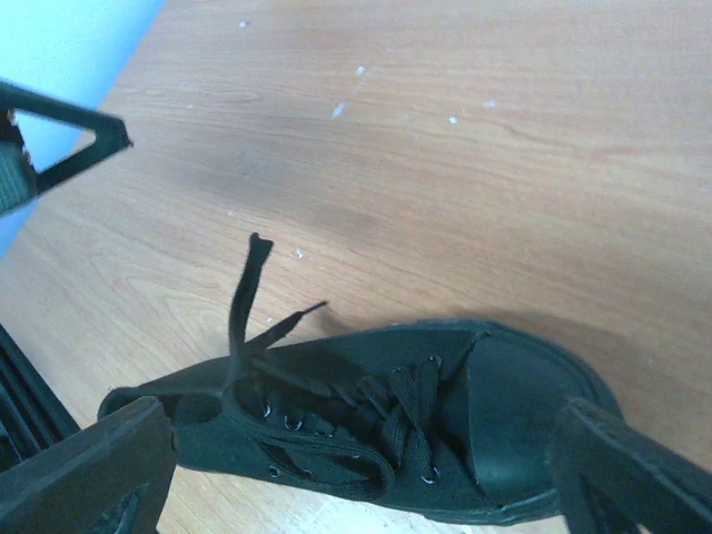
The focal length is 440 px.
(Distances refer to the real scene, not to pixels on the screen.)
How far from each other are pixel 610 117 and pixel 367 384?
193mm

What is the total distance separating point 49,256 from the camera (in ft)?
1.633

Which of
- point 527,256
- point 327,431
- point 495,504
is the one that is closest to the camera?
point 495,504

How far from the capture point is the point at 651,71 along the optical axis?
233 millimetres

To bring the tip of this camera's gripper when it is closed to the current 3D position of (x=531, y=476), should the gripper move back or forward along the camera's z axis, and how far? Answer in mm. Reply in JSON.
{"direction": "forward", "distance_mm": 65}

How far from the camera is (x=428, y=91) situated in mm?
305

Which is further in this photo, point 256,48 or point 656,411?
point 256,48

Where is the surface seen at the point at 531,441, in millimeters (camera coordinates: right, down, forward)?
(65, 65, 161)

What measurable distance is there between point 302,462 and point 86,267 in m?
0.369

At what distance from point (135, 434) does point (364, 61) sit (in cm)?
33.9

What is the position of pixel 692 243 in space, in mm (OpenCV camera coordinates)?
(152, -11, 196)

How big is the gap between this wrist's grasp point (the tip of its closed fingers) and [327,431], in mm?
101

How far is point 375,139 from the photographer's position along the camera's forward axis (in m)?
0.314

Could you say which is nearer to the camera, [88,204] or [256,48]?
[256,48]

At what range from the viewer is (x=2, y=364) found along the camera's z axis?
446mm

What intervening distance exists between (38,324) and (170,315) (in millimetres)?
210

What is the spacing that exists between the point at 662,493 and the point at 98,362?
16.55 inches

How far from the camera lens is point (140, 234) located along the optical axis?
0.420 metres

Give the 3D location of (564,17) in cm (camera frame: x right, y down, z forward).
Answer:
(13.1, -15.7, 27.2)

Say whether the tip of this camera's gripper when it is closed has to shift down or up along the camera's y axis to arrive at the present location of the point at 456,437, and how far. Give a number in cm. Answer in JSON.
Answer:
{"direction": "down", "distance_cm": 3.4}

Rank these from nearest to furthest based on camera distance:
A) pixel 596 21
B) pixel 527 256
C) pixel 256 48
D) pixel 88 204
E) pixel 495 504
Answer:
pixel 495 504
pixel 527 256
pixel 596 21
pixel 256 48
pixel 88 204

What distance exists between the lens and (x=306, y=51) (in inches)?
15.56

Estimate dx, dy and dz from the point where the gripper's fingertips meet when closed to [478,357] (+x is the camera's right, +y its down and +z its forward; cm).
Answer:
(5.1, 0.5, 9.0)

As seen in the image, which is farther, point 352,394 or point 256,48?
point 256,48

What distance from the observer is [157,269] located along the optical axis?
38.5 cm

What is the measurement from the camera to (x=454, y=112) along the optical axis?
288 mm
